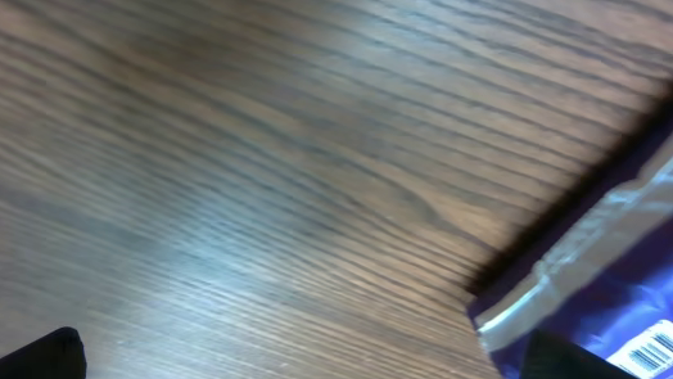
[request] If a printed copy of the photo were rotated by 180 degrees once, where would the barcode at <654, 351> be, left or right?
[reply] Left
[request] In the camera view, which side of the barcode at <654, 351>, right or left, faces away from the gripper?
[reply] Right
[request] In an image editor, if I drag the gripper horizontally until it overlaps the purple packet at <603, 287>, which direction, right or left, do I drag?
[reply] Right
[request] Which way, right or left, should a helper shove the purple packet at <603, 287>, as seen by the camera, so the gap between it and the gripper shrinks?
[reply] Left
